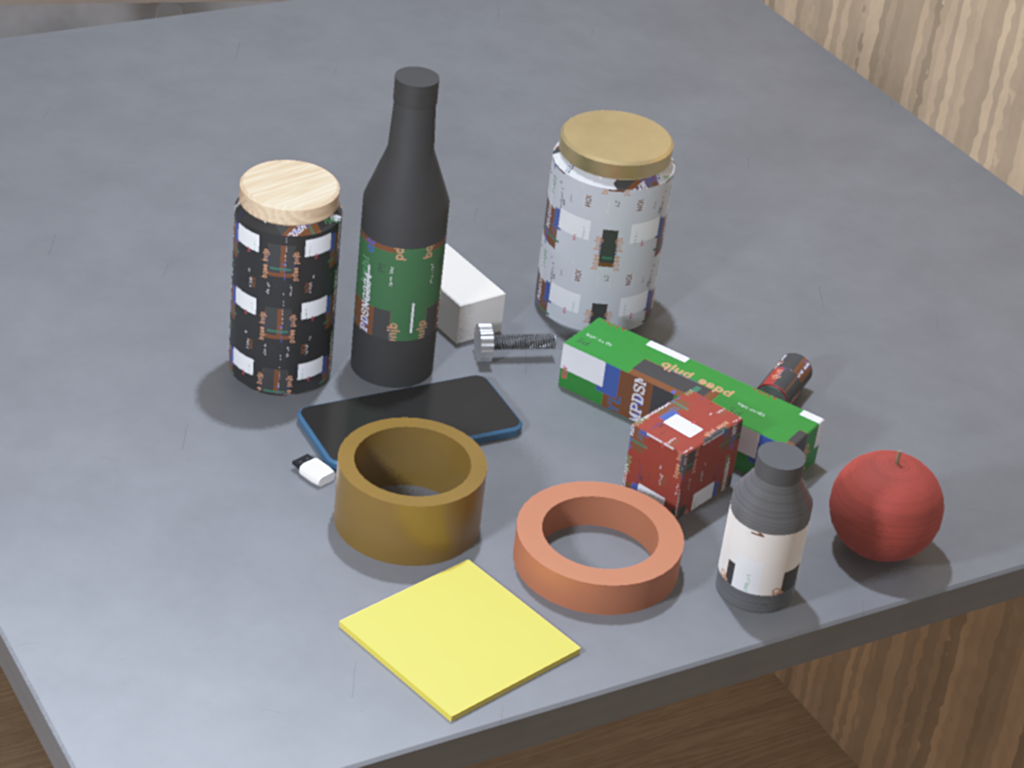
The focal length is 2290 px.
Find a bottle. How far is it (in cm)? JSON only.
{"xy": [402, 244], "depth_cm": 156.0}
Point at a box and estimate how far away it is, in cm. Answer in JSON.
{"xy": [683, 452], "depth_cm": 149.8}
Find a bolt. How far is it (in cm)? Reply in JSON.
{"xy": [506, 342], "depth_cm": 166.0}
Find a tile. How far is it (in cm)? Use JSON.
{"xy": [459, 639], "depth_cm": 140.0}
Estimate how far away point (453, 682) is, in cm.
136.7
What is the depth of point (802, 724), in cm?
241.1
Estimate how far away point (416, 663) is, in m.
1.378
